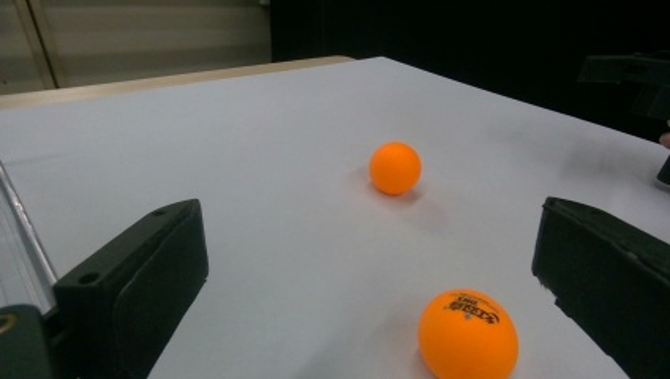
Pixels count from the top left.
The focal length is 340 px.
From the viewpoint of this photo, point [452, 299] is 14.1 centimetres away.
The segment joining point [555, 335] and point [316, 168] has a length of 19.4 centimetres.
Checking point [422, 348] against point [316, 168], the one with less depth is point [422, 348].
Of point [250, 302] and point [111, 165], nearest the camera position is point [250, 302].
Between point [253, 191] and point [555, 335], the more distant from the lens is point [253, 191].
